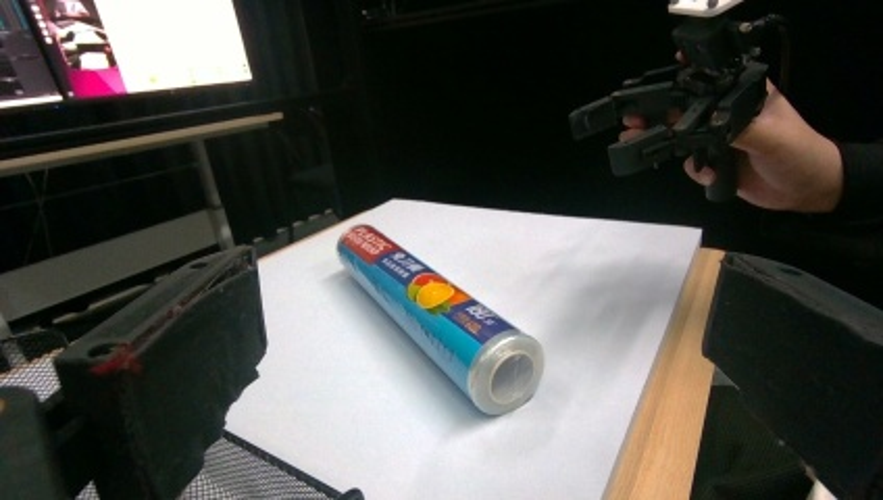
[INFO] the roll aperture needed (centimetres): 5.9
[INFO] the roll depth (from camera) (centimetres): 29.7
